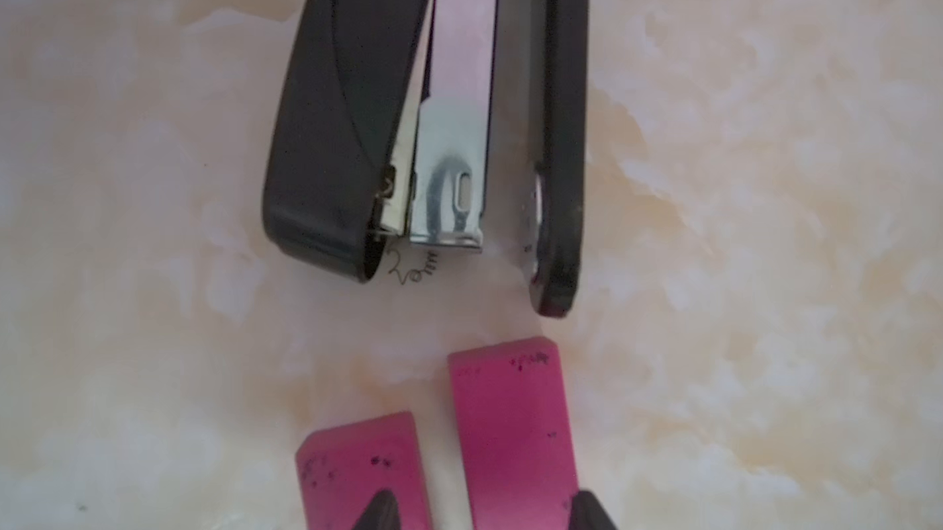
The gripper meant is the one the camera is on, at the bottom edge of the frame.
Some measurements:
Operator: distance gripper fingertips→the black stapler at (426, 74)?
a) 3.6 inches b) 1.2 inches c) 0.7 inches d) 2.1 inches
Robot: a
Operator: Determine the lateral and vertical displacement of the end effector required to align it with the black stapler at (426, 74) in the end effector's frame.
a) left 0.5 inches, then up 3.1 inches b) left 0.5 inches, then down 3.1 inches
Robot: a
